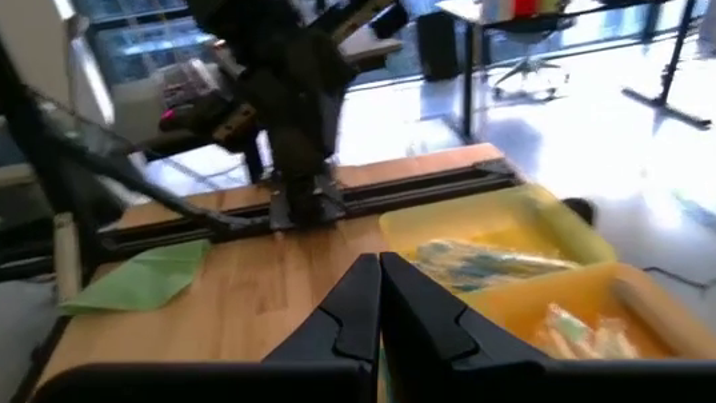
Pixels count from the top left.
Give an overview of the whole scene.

A black gripper points toward a wooden table that has a green cloth-like item on the left and yellow and orange bins holding plastic-wrapped items on the right. A dark robotic arm is mounted on a black rail at the far side of the table. Behind it is a bright room with desks, a wheeled chair and large windows.

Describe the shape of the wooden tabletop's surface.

It is flat with straight edges.

How far off is the point at (x=110, y=10) from the point at (x=619, y=56)? Use m. Round it.

Roughly 4.2 meters.

Find the real distance, not the image one, between the point at (x=398, y=212) and the point at (x=30, y=212). Use m. Round it.

Close to 1.3 meters.

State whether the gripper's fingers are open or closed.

Closed, or very nearly so

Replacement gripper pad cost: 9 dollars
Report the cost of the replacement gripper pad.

9 dollars

